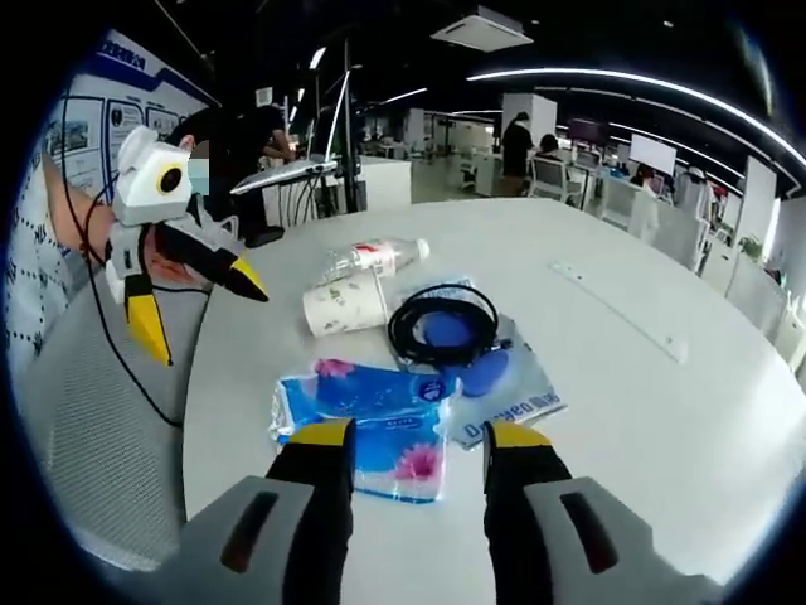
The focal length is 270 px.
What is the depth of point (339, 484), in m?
0.07
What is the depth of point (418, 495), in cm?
14.8
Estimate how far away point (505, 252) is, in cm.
47.8
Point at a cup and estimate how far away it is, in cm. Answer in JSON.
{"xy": [343, 303], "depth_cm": 25.7}
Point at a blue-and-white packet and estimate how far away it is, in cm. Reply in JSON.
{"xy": [509, 385], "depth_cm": 22.5}
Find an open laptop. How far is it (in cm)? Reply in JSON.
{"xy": [296, 170], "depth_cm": 51.5}
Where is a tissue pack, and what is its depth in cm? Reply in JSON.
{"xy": [365, 422], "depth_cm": 16.7}
